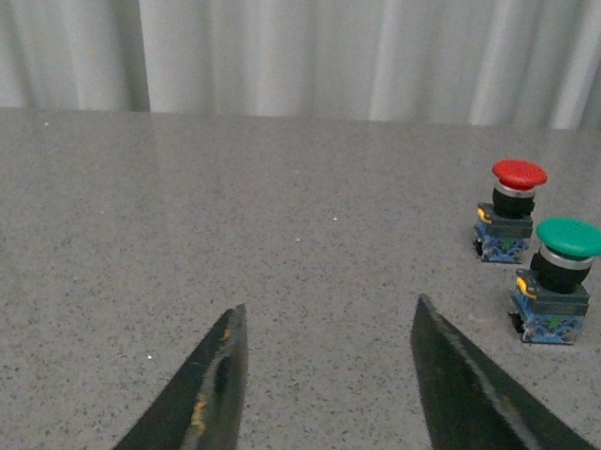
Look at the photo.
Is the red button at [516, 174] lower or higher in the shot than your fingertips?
higher
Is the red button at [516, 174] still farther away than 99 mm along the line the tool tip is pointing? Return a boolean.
true
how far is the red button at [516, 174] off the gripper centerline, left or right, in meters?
right 0.167
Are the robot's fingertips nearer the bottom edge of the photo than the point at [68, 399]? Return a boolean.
false
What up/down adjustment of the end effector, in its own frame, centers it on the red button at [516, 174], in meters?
down 0.082
